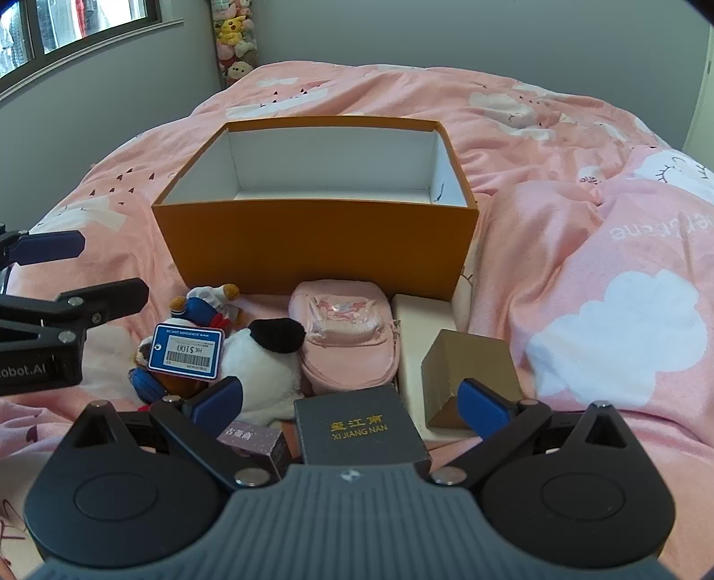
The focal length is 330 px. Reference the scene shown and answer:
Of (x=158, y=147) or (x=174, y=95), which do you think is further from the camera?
(x=174, y=95)

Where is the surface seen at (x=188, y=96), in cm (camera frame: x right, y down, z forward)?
(-99.0, -125.1, 159.0)

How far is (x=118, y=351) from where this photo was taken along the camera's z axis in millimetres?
259

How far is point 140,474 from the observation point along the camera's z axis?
0.160 ft

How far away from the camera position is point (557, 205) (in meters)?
0.284

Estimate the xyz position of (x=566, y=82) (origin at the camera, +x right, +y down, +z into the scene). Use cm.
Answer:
(134.0, -135.7, 141.6)

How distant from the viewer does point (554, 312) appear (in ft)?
0.826

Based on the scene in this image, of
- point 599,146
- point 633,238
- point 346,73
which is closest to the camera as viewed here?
point 633,238

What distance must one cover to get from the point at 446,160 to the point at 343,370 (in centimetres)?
27.2

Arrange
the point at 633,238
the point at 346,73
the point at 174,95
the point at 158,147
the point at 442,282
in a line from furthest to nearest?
the point at 174,95, the point at 346,73, the point at 158,147, the point at 442,282, the point at 633,238

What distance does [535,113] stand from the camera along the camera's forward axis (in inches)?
24.89

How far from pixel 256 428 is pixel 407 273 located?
0.197 m

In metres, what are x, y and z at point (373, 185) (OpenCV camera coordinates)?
(0.033, -0.172, 0.481)

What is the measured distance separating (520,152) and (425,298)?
42.9 centimetres

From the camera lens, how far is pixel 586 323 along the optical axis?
0.219 m

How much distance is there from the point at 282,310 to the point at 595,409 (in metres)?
0.300

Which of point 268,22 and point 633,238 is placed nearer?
point 633,238

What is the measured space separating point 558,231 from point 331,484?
0.318 metres

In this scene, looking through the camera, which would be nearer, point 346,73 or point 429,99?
point 429,99

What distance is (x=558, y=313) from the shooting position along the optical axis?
248 mm

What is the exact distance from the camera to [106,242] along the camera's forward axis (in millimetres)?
324

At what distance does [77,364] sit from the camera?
86mm

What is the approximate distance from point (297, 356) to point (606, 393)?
0.229 meters
